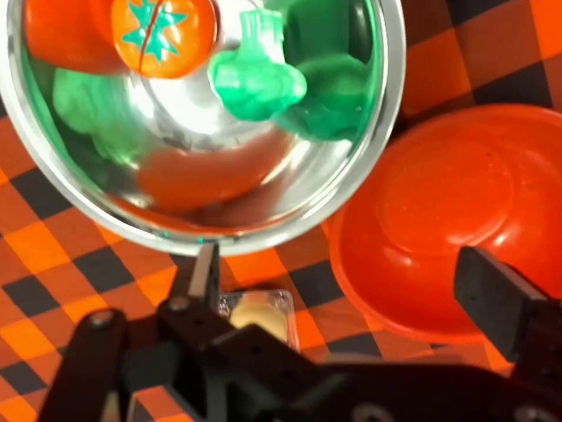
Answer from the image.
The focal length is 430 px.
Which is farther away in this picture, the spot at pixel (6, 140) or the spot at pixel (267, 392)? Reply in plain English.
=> It would be the spot at pixel (6, 140).
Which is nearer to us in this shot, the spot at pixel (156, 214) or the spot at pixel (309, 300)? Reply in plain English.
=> The spot at pixel (156, 214) is nearer.
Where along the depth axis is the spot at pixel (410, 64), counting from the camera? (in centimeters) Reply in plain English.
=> Looks like 26.6 cm.
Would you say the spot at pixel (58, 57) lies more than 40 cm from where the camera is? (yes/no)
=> no
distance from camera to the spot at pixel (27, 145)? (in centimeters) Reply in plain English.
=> Estimated at 21.9 cm.
